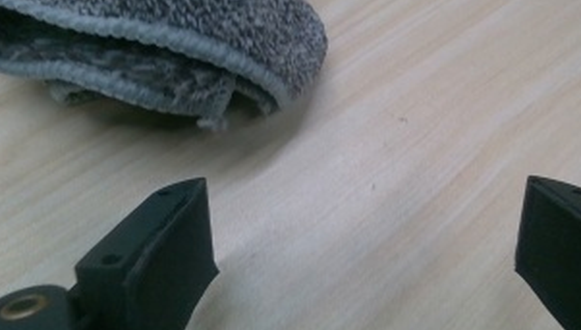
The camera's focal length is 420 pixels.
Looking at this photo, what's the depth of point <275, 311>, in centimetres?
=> 11.9 centimetres
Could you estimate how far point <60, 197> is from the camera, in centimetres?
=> 13.2 centimetres
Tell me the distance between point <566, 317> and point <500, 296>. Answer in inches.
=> 2.0 inches
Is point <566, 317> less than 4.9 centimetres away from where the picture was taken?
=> no
